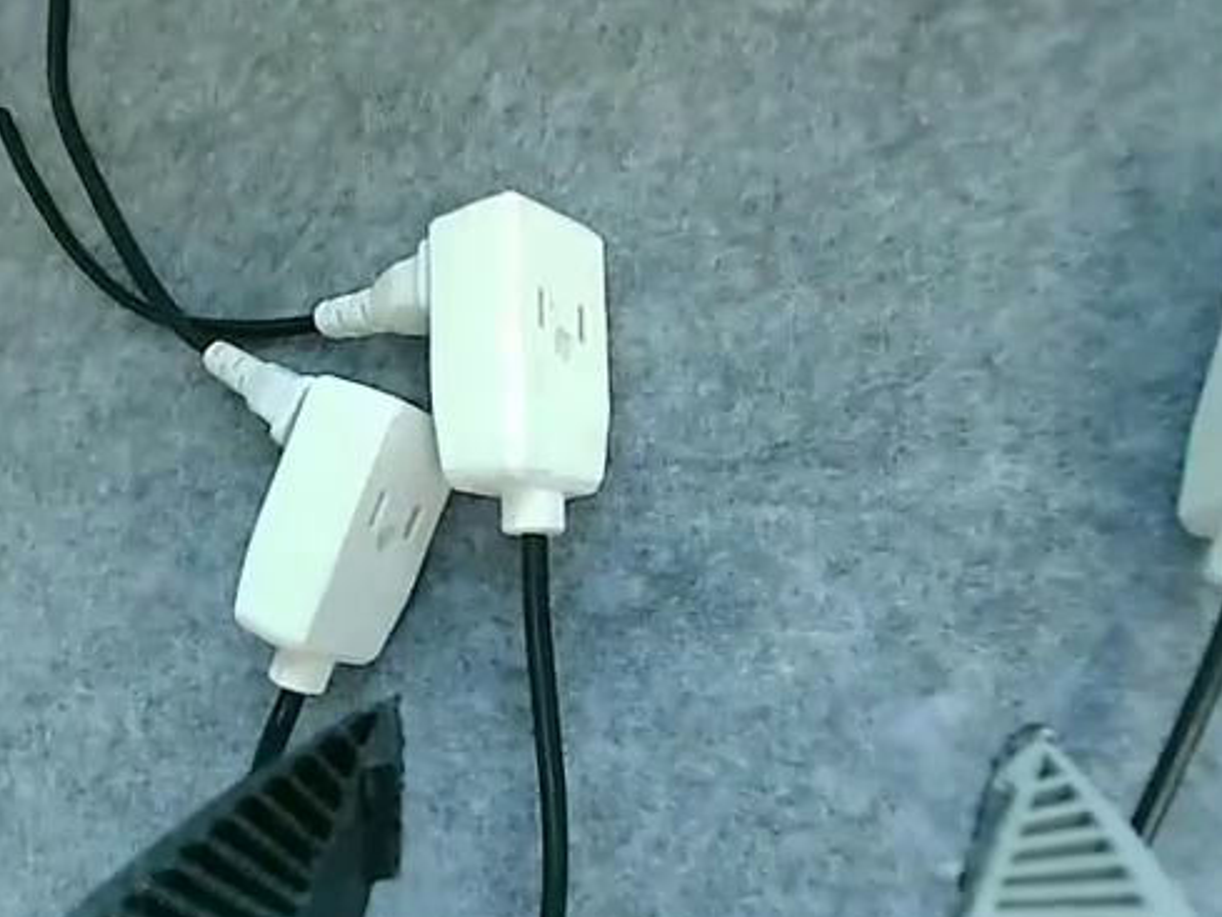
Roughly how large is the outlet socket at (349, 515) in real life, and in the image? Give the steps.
Actual span ≈ 5.4 cm
Endpoints: (287, 685), (393, 396)
Apparent span = sqrt((393 - 287)^2 + (685 - 396)^2) = 308 px
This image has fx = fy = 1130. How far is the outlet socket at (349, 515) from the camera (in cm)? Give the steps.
Distance = focal length * actual span / apparent span = 1130 * 5.4 / 308 = 19.8 cm
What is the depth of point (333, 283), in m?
0.243
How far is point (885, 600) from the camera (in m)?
0.191
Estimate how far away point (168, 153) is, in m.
0.271
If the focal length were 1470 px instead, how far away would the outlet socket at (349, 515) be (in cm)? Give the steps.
Distance = focal length * actual span / apparent span = 1470 * 5.4 / 308 = 25.8 cm
